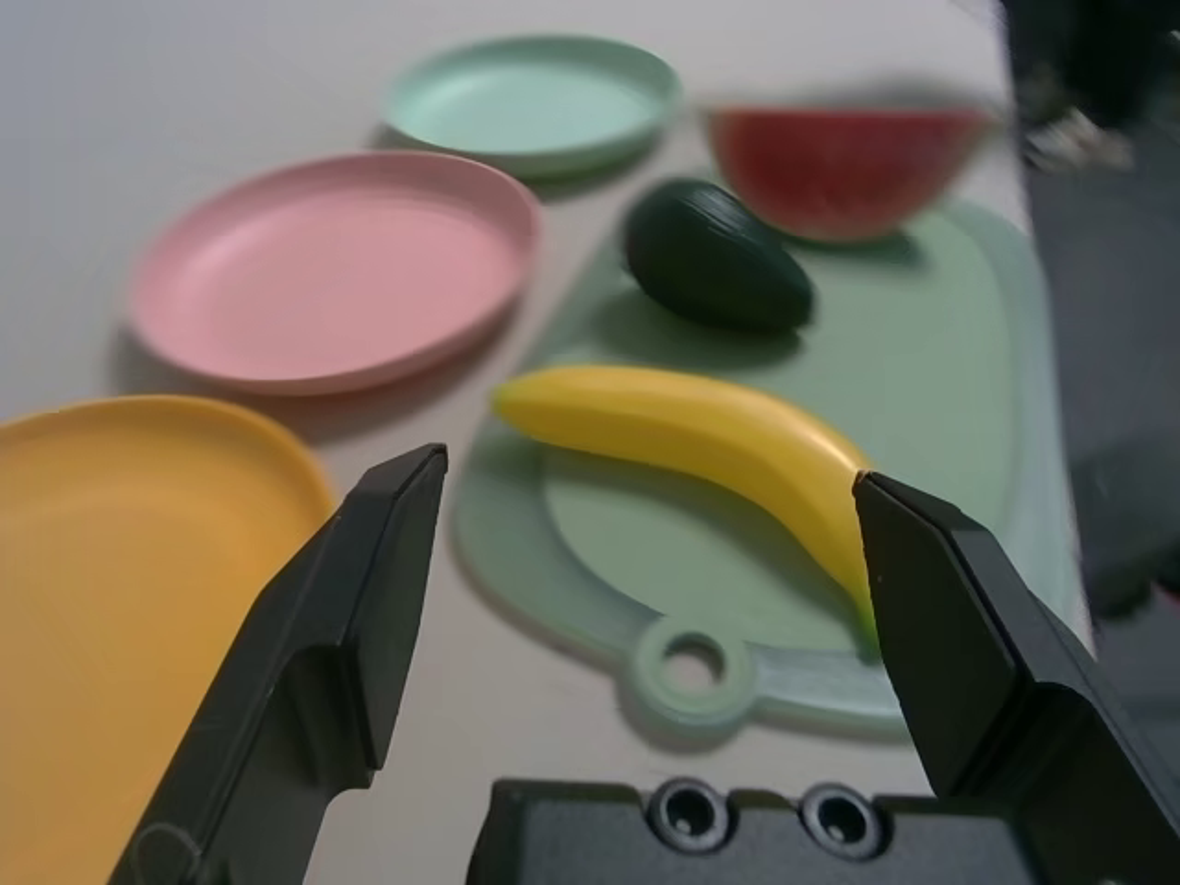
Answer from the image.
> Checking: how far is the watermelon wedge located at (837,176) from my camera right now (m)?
~0.324 metres
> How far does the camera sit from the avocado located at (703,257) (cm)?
~29.1 centimetres
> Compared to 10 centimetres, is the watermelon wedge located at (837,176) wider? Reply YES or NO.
NO
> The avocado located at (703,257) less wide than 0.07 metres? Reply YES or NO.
YES
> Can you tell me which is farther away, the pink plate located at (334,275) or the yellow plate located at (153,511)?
the pink plate
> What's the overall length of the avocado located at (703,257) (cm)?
~8.3 centimetres
